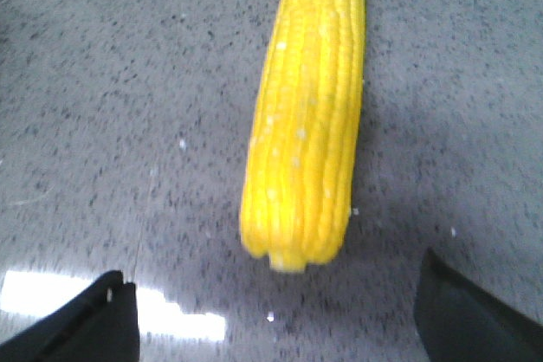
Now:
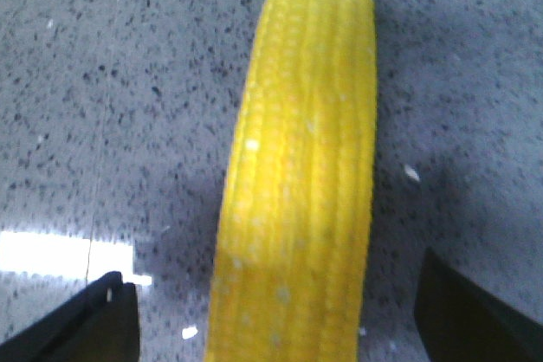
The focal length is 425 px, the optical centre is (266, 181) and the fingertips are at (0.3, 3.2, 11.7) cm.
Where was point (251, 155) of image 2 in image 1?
[280, 52]
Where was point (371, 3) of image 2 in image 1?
out of view
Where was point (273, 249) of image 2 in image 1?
[294, 106]
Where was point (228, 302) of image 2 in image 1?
[262, 146]
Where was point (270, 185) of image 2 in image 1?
[293, 67]
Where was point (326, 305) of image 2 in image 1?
[328, 146]
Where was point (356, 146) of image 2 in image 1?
[350, 48]
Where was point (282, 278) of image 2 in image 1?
[300, 123]
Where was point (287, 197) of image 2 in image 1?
[304, 72]
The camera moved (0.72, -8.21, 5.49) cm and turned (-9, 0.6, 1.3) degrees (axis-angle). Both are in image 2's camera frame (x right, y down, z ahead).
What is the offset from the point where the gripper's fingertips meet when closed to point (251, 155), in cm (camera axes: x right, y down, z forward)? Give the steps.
In image 1: (280, 52)
Lens distortion: small
Without the rotation = (280, 52) rotated by (9, -0.6, -1.3) degrees = (272, -25)
Shift in y = -25 - 155 = -180 px
Pixels from centre = -25 - 181 = -206 px
Depth = (focal length * move down - pixels from centre * move ahead) / shift = (425 * (-8.21) - (-206) * 5.49) / (-180) = (-3489.25 - (-1130.94)) / (-180) = -2358.31 / (-180) = 13.1 cm
Right of the camera = (x - centre x) * depth / focal length = (251 - 266) * 13.1 / 425 = -0.5 cm
Down from the camera = (y - centre y) * depth / focal length = (155 - 181) * 13.1 / 425 = -0.8 cm
Offset = (right, down, depth) - fingertips = (-0.5, -0.8, 13.1) - (0.3, 3.2, 11.7) = (-0.8, -4.0, 1.4) cm
If I closed now, would that point be between the fingertips? no
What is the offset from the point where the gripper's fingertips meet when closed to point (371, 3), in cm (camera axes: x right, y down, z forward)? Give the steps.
In image 1: out of view, so can't triangulate
Depth ≈ 14.0 cm
Right of the camera = (x - centre x) * depth / focal length = (371 - 266) * 14.0 / 425 = 3.5 cm
Down from the camera = (y - centre y) * depth / focal length = (3 - 181) * 14.0 / 425 = -5.9 cm
Offset = (right, down, depth) - fingertips = (3.5, -5.9, 14.0) - (0.3, 3.2, 11.7) = (3.2, -9.1, 2.3) cm
If I closed now, would that point be between the fingertips? no
